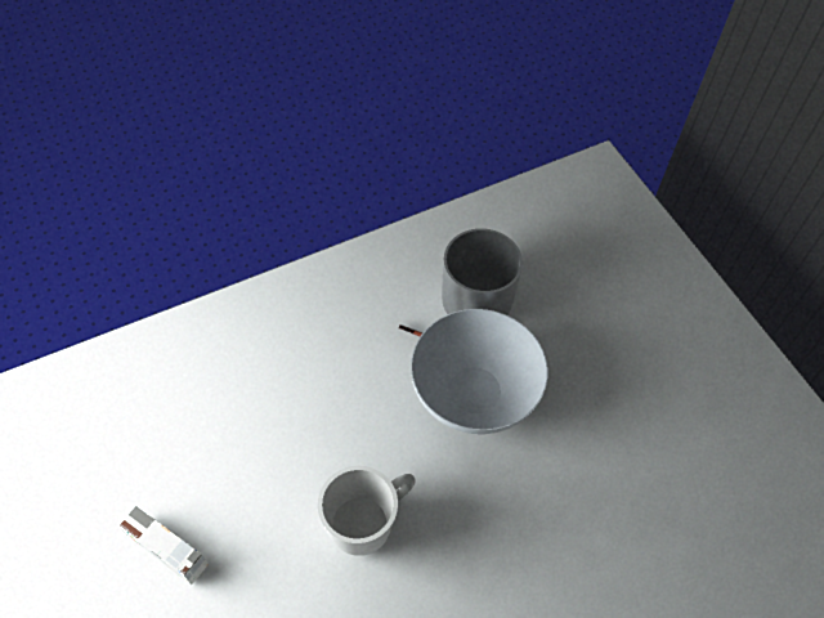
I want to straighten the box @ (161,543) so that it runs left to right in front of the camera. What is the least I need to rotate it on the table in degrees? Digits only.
34

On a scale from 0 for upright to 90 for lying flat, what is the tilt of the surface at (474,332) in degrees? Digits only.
40

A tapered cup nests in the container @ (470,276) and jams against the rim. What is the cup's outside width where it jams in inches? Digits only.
3.3

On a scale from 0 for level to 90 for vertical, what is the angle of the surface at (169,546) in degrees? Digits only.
0

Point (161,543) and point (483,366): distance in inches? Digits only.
15.8

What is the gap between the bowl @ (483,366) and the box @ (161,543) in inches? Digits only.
10.7

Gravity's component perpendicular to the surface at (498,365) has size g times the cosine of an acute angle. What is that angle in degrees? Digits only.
34

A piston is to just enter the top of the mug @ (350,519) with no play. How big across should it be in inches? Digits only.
2.8

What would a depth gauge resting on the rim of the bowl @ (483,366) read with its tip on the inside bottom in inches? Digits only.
2.2

